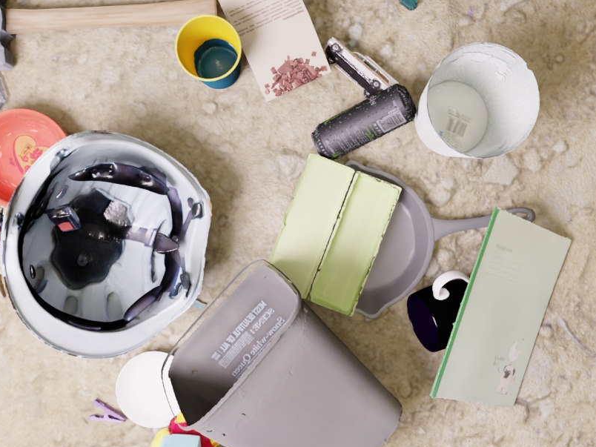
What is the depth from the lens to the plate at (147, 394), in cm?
92.3
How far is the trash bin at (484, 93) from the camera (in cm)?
86.2
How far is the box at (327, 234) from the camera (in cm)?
90.2
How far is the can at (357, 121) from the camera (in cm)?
89.2
